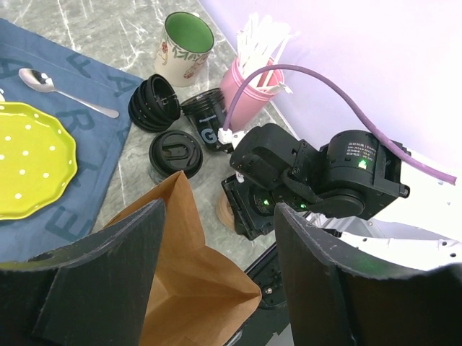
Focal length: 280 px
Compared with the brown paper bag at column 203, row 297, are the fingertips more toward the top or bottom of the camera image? Top
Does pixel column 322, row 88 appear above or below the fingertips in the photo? Above
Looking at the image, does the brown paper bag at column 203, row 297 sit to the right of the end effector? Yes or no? No
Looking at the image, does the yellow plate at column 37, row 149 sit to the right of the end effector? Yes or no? No
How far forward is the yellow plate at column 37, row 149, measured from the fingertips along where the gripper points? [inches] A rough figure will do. Around 9 inches
